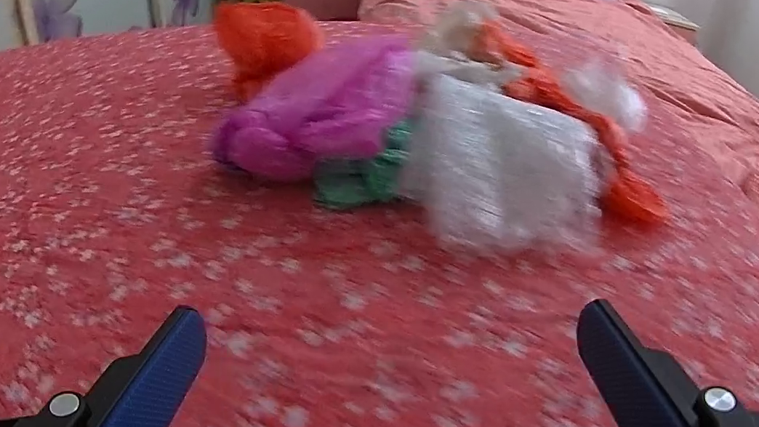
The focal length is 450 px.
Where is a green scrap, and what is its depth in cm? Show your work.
Position in the image: (360, 179)
Endpoints: (318, 203), (406, 156)
Span in pixels = √((406 − 318)² + (203 − 156)²) = 100 px
True span ≈ 6.0 cm
Depth = focal length × true span / span in pixels = 450 × 6.0 / 100 = 27.0 cm
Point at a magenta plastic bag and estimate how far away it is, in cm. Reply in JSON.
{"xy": [316, 113], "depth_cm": 26.7}
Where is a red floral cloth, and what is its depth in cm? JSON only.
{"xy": [33, 215], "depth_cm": 24.3}
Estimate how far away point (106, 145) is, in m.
0.32
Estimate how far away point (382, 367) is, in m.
0.19
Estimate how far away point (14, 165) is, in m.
0.29
